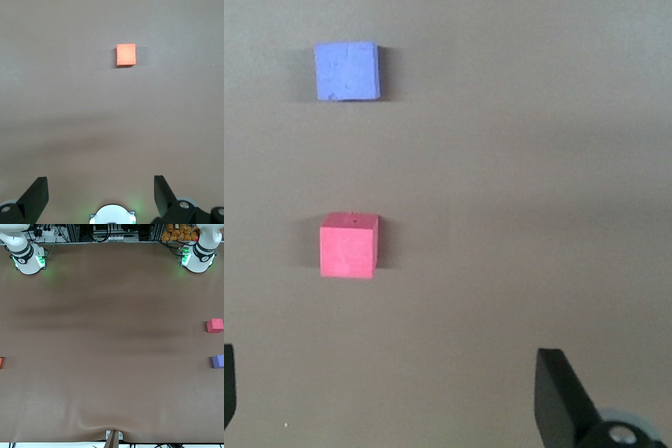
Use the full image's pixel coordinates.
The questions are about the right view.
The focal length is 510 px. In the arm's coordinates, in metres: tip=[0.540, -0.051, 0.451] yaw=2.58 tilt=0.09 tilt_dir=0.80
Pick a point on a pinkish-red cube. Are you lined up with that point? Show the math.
Pinkish-red cube: at (349, 247)
Spot straight below the gripper: (416, 169)
Offset right in the picture ≈ -0.076 m
Offset up in the picture ≈ -0.078 m
Picture right, in the arm's axes = (cos(yaw), sin(yaw)) = (cos(2.58), sin(2.58)) = (-0.846, 0.533)
Picture up, in the arm's axes = (-sin(yaw), cos(yaw)) = (-0.533, -0.846)
Move = offset right × picture right + offset up × picture up = -0.076 × (-0.846, 0.533) + (-0.078) × (-0.533, -0.846) = (0.106, 0.025) m
New position = tip + move = (0.540, -0.051) + (0.106, 0.025) = (0.646, -0.026) m
Length of the move = √(0.106² + 0.025²) = 0.109 m
Lined up (within 0.02 m)? 0.109 ≥ 0.02, so no
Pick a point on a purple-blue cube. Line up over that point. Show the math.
Purple-blue cube: at (347, 71)
Spot straight below the gripper: (416, 169)
Offset right in the picture ≈ -0.069 m
Offset up in the picture ≈ 0.114 m
Picture right, in the arm's axes = (cos(yaw), sin(yaw)) = (cos(2.58), sin(2.58)) = (-0.846, 0.533)
Picture up, in the arm's axes = (-sin(yaw), cos(yaw)) = (-0.533, -0.846)
Move = offset right × picture right + offset up × picture up = -0.069 × (-0.846, 0.533) + 0.114 × (-0.533, -0.846) = (-0.002, -0.133) m
New position = tip + move = (0.540, -0.051) + (-0.002, -0.133) = (0.538, -0.184) m
Length of the move = √((-0.002)² + (-0.133)²) = 0.133 m
Already lined up (within 0.02 m)? 0.133 ≥ 0.02, so no
